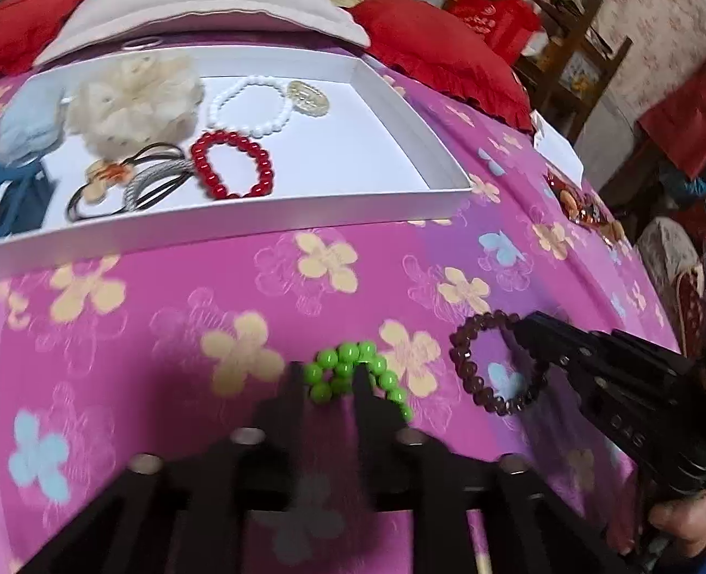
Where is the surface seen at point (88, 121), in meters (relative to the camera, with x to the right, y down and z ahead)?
(-0.164, -0.108, 0.144)

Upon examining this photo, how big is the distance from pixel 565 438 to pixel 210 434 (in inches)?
8.57

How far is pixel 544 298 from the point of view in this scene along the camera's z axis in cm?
24.0

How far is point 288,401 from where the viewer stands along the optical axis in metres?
0.092

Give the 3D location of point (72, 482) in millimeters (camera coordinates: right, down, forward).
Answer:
(-112, 80, 82)

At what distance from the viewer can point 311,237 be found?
0.621 ft

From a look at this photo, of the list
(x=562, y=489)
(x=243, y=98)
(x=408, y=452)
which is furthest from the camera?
(x=243, y=98)

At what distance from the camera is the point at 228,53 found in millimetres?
239

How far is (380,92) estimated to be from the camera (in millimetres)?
285

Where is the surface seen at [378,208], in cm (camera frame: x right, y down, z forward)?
(1.5, -4.7, 19.7)

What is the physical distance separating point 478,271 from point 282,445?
192 millimetres

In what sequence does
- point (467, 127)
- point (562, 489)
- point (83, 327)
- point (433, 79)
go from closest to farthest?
point (83, 327)
point (562, 489)
point (467, 127)
point (433, 79)

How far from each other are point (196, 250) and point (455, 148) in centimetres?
27.1

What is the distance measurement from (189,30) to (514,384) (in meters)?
0.498

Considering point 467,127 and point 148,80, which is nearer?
point 148,80

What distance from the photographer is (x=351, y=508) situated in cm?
12.1

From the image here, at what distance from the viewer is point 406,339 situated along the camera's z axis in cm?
17.6

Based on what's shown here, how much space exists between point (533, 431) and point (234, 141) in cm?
26.8

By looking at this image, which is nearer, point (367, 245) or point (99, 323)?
point (99, 323)

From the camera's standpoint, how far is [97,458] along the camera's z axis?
0.093 metres

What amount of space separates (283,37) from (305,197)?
1.199 ft

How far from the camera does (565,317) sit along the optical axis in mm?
239

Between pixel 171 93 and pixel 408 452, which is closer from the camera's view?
pixel 408 452
